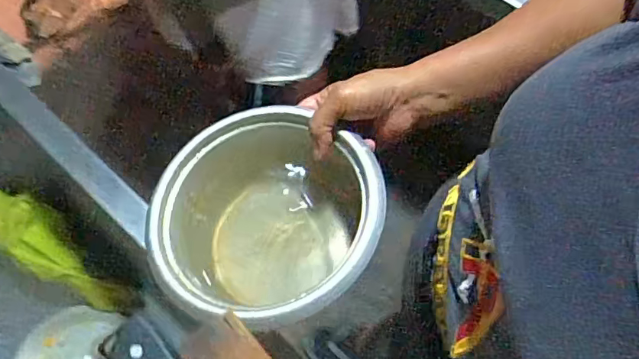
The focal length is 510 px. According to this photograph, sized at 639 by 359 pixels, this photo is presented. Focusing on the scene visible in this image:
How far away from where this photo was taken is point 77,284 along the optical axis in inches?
31.06

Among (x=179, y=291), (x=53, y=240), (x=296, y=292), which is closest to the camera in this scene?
(x=179, y=291)

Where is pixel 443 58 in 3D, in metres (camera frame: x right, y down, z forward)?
(0.104, -0.101, 0.424)

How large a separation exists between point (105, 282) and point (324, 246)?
18.82 inches

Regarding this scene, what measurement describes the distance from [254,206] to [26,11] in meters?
1.712

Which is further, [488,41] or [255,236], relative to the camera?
[255,236]

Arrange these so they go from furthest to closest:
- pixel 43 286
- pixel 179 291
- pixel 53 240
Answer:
pixel 43 286, pixel 53 240, pixel 179 291

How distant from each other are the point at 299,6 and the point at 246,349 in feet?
2.175

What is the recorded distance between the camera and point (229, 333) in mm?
347

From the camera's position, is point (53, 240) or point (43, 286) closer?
point (53, 240)

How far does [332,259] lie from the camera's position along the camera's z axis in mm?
482

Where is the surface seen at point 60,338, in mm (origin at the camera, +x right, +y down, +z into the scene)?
(-423, 261, 829)

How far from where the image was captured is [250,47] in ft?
2.959

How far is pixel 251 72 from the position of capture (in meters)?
0.940

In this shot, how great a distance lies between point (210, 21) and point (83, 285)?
0.482m

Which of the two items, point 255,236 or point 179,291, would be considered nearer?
point 179,291

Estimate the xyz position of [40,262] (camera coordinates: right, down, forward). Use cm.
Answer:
(-43.7, 13.0, 79.3)

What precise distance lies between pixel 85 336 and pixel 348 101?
66.7 cm

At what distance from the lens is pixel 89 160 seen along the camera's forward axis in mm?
646

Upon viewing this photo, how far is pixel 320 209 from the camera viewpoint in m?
0.486

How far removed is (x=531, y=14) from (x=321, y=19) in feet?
1.771

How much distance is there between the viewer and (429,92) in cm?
42.2

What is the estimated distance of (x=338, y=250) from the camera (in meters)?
0.483
